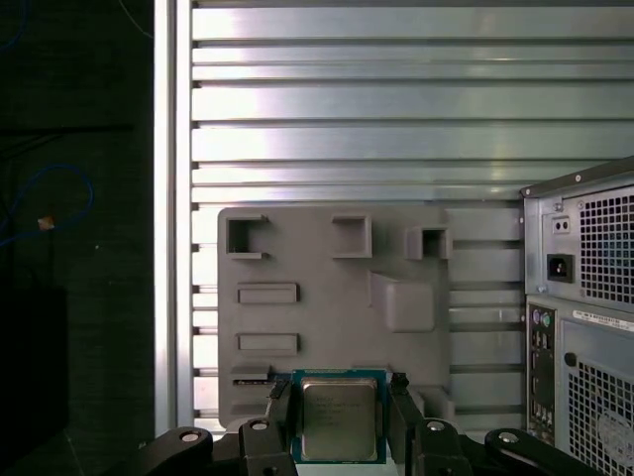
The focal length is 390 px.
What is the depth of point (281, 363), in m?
0.370
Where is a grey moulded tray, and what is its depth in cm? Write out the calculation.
Pixel: (317, 262)
Endpoints: (218, 315), (448, 312)
Apparent span = √((448 − 218)² + (315 − 312)²) = 230 px
Physical span ≈ 21.8 cm
Depth = focal length × physical span ÷ apparent span = 390 × 21.8 ÷ 230 = 37.0 cm
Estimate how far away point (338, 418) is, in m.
0.152
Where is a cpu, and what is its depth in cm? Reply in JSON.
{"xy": [339, 419], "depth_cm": 15.2}
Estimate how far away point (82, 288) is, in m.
1.226
